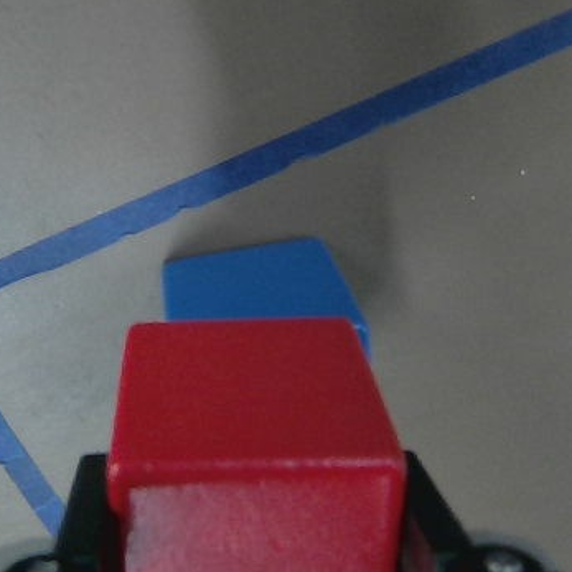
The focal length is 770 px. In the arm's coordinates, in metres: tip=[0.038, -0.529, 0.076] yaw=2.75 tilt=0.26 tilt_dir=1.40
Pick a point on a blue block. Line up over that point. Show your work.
Blue block: at (279, 279)
Going straight down, the gripper lands at: (246, 493)
Error right in the image: about 0.017 m
Error up in the image: about 0.021 m
Image right, in the arm's axes = (cos(yaw), sin(yaw)) = (cos(2.75), sin(2.75)) = (-0.924, 0.382)
Image up, in the arm's axes = (-sin(yaw), cos(yaw)) = (-0.382, -0.924)
Move = error right * image right + error up * image up = 0.017 * (-0.924, 0.382) + 0.021 * (-0.382, -0.924) = (-0.024, -0.013) m
Goal = tip + move = (0.038, -0.529) + (-0.024, -0.013) = (0.014, -0.542) m
Length of the move = sqrt((-0.024)^2 + (-0.013)^2) = 0.027 m
Lined up already (within 0.02 m)? 0.027 >= 0.02, so no
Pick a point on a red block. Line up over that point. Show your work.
Red block: at (257, 472)
Going straight down, the gripper lands at: (246, 493)
Error right in the image: about -0.001 m
Error up in the image: about 0.022 m
Image right, in the arm's axes = (cos(yaw), sin(yaw)) = (cos(2.75), sin(2.75)) = (-0.924, 0.382)
Image up, in the arm's axes = (-sin(yaw), cos(yaw)) = (-0.382, -0.924)
Move = error right * image right + error up * image up = -0.001 * (-0.924, 0.382) + 0.022 * (-0.382, -0.924) = (-0.007, -0.021) m
Goal = tip + move = (0.038, -0.529) + (-0.007, -0.021) = (0.031, -0.550) m
Length of the move = sqrt((-0.007)^2 + (-0.021)^2) = 0.022 m
Lined up already (within 0.02 m)? 0.022 >= 0.02, so no
